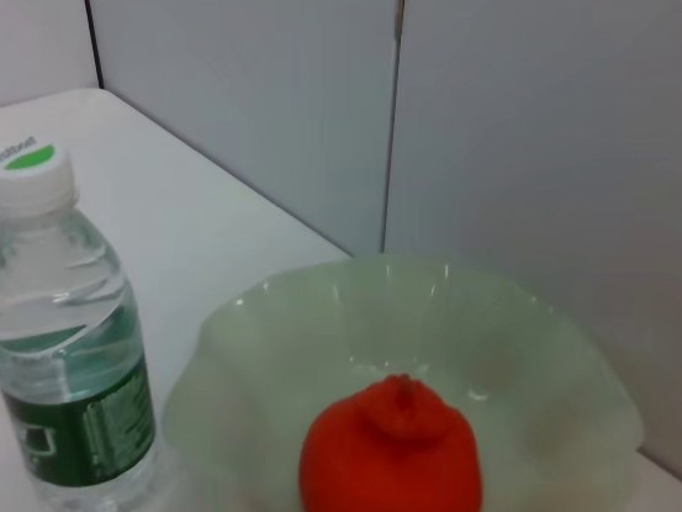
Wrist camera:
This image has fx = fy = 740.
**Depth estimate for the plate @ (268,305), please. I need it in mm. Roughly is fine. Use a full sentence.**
The z-distance from the camera to the plate @ (268,305) is 405 millimeters.

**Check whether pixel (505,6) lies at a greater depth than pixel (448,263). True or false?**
false

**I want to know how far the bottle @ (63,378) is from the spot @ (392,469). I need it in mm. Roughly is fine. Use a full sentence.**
In the real scene, the bottle @ (63,378) and the spot @ (392,469) are separated by 139 millimeters, point to point.

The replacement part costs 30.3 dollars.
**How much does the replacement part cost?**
30.3 dollars

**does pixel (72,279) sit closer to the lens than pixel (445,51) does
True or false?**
true

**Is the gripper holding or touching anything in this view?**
No gripper can be seen in this view, so nothing is seen being held.

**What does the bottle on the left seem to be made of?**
It seems to be made of clear plastic.

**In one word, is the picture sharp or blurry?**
Blurry

